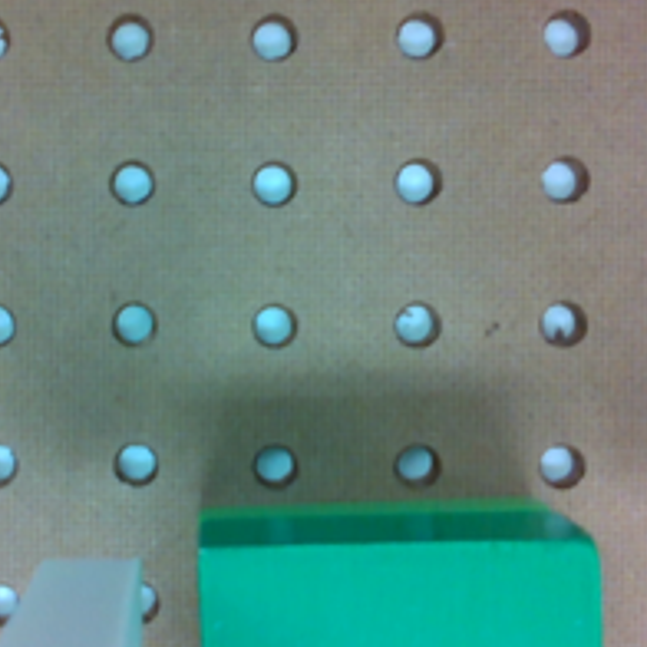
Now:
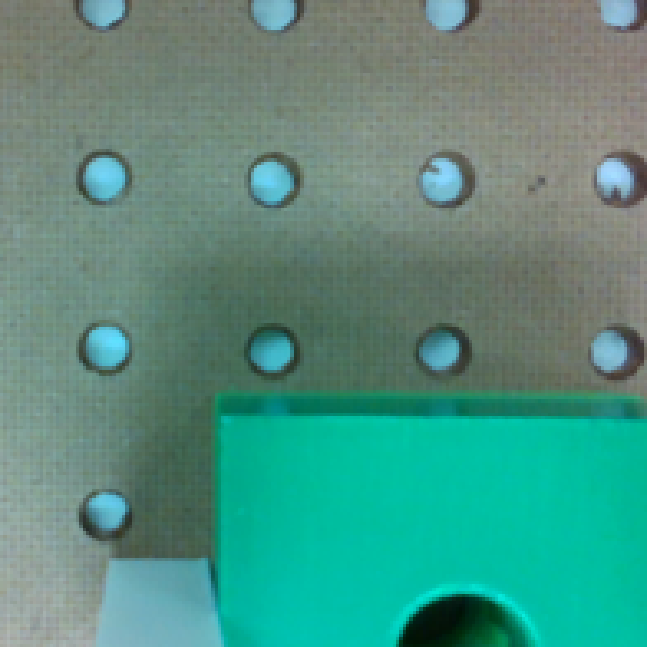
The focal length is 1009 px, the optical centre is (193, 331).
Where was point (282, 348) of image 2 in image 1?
[283, 462]
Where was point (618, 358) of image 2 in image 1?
[564, 470]
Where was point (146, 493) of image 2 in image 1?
[172, 585]
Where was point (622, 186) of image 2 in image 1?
[564, 329]
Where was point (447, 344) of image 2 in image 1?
[421, 459]
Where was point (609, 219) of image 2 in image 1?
[552, 357]
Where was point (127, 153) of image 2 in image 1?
[153, 304]
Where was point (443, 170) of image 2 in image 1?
[415, 314]
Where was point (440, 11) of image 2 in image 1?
[411, 186]
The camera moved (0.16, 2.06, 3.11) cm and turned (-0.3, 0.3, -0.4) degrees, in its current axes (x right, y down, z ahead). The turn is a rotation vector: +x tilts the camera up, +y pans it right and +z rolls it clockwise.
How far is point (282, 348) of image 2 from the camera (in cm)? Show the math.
Same point in image 1: (283, 462)
Lens distortion: small
Corrected for the turn = (283, 462) rotated by (0.3, -0.3, 0.4) degrees = (277, 457)
Parallax in y = 457 − 348 = 109 px
Pixels from centre = 457 − 331 = 126 px
Depth = (focal length × move down − pixels from centre × move ahead) ÷ parallax = (1009 × 2.06 − 126 × 3.11) ÷ 109 = (2078.54 − 391.86) ÷ 109 = 1686.68 ÷ 109 = 15.5 cm
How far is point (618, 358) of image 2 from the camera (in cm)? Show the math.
Same point in image 1: (564, 470)
Lens distortion: small
Corrected for the turn = (564, 470) rotated by (0.3, -0.3, 0.4) degrees = (557, 467)
Parallax in y = 467 − 358 = 109 px
Pixels from centre = 467 − 331 = 136 px
Depth = (focal length × move down − pixels from centre × move ahead) ÷ parallax = (1009 × 2.06 − 136 × 3.11) ÷ 109 = (2078.54 − 422.96) ÷ 109 = 1655.58 ÷ 109 = 15.2 cm
